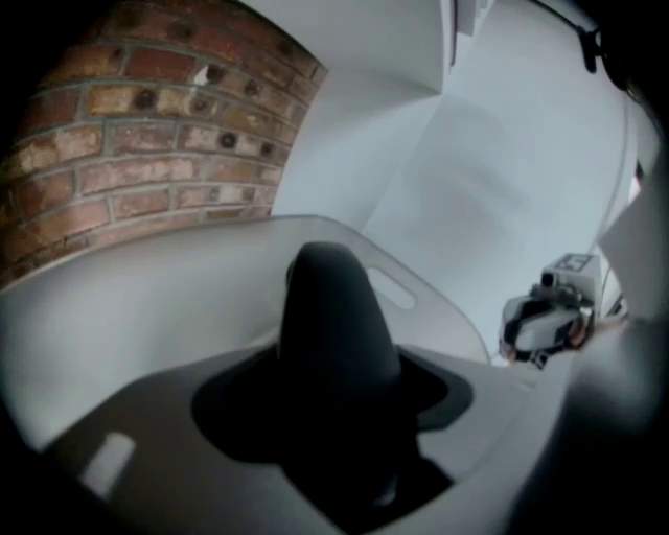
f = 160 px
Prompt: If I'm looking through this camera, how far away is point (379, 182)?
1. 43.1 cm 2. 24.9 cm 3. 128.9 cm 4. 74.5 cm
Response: 2

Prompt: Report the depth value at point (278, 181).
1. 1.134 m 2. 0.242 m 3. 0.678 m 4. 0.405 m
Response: 4

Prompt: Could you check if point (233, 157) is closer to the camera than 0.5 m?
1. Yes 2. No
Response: 1

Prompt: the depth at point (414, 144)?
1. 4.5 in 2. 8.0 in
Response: 2

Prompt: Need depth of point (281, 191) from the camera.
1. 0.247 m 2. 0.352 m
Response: 2

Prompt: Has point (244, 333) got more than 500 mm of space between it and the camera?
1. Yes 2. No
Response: 2

